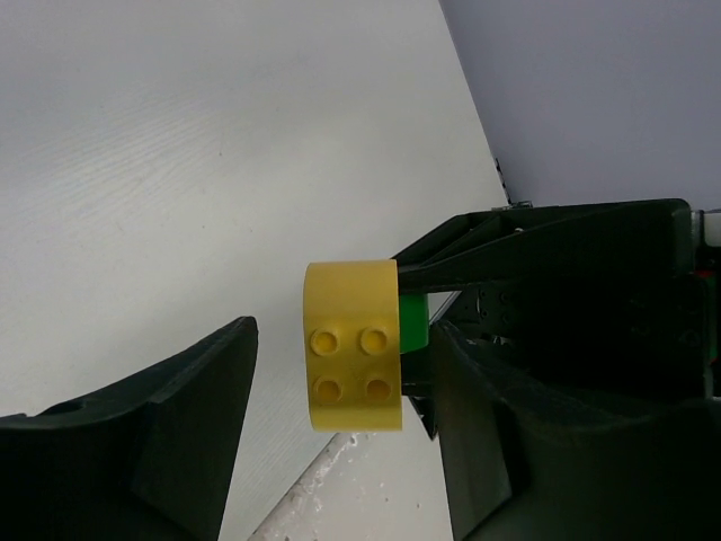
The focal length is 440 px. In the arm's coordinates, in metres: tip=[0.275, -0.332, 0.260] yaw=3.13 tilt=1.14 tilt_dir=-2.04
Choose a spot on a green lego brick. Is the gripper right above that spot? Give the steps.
Green lego brick: at (411, 304)
Where the gripper would land: (339, 327)
Offset right in the picture ≈ 0.040 m
Offset up in the picture ≈ 0.007 m
Picture right, in the arm's axes = (cos(yaw), sin(yaw)) = (cos(3.13), sin(3.13)) = (-1.000, 0.012)
Picture up, in the arm's axes = (-sin(yaw), cos(yaw)) = (-0.012, -1.000)
Move = offset right × picture right + offset up × picture up = 0.040 × (-1.000, 0.012) + 0.007 × (-0.012, -1.000) = (-0.040, -0.007) m
Target = tip + move = (0.275, -0.332) + (-0.040, -0.007) = (0.235, -0.339) m
Distance to move = √((-0.040)² + (-0.007)²) = 0.041 m
Lined up (within 0.02 m)? 0.041 ≥ 0.02, so no
